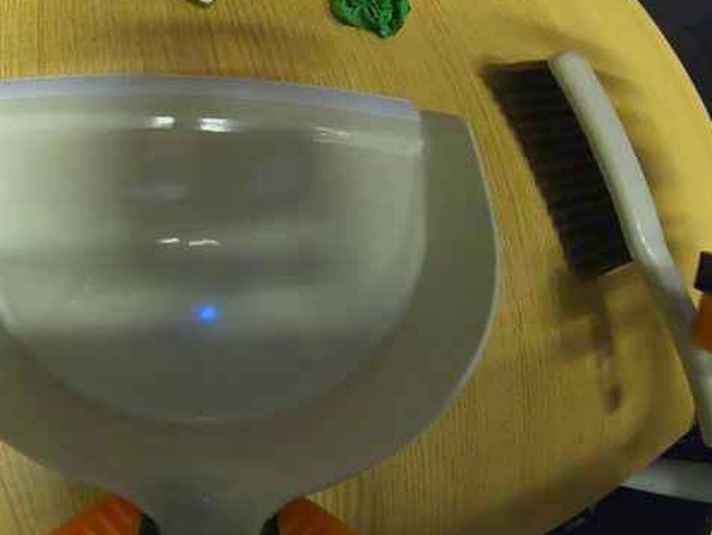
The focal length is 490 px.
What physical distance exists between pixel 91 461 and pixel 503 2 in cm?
39.4

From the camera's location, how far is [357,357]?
17.0 cm

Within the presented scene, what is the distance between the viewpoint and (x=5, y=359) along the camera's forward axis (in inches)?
4.57

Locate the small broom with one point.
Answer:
(620, 184)

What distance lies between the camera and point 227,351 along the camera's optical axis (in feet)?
0.51

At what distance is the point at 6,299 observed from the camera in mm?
126

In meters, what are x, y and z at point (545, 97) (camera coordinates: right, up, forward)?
(0.127, 0.117, 0.267)

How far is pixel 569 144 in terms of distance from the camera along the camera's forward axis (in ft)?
0.88

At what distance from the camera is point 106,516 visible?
0.315ft

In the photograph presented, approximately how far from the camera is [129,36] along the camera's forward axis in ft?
0.54

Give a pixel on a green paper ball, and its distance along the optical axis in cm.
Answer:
(369,5), 21.1 cm

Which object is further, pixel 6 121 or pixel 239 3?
pixel 239 3

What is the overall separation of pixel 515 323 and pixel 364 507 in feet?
0.42

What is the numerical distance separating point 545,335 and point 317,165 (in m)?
0.17

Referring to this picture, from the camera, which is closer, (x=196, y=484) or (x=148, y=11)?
(x=196, y=484)

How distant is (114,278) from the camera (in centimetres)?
14.4

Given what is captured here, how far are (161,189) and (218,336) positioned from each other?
0.202ft

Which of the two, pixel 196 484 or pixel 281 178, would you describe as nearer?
pixel 196 484

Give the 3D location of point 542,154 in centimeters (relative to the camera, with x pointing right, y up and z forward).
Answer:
(12.0, 7.7, 27.4)

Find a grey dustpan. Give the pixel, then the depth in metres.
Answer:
(203, 259), 0.158 metres
